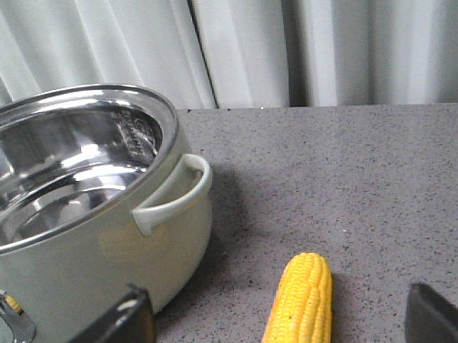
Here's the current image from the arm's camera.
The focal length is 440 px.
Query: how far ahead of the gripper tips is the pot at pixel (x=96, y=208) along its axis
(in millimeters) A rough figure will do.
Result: 174
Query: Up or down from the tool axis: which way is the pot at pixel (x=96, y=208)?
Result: down
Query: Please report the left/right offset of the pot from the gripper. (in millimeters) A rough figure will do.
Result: left by 116
